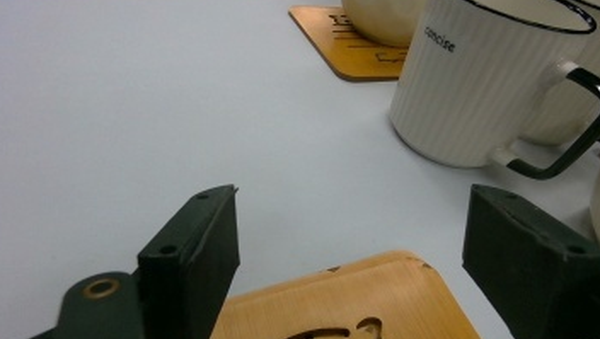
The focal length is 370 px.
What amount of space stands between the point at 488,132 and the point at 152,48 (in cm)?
24.5

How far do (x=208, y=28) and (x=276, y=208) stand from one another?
0.207 metres

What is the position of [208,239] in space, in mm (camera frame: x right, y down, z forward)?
(-19, 15, 78)

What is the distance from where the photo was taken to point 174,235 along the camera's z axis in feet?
0.245

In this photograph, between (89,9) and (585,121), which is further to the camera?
(89,9)

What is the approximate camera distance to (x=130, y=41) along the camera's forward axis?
29.2 centimetres

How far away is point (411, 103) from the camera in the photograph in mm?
230

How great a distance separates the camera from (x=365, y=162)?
0.229 meters

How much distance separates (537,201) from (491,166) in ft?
0.119

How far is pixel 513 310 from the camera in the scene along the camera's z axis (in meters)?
0.078

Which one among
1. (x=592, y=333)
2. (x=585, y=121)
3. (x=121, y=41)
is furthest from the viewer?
(x=121, y=41)

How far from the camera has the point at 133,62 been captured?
0.892 ft

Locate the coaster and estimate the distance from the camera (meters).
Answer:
(387, 317), 0.145 meters

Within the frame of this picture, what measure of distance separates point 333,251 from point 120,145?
0.130 meters

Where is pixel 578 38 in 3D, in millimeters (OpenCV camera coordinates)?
(136, -64, 173)

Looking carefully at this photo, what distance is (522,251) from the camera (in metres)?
0.075

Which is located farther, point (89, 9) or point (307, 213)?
point (89, 9)

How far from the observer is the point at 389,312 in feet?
0.482
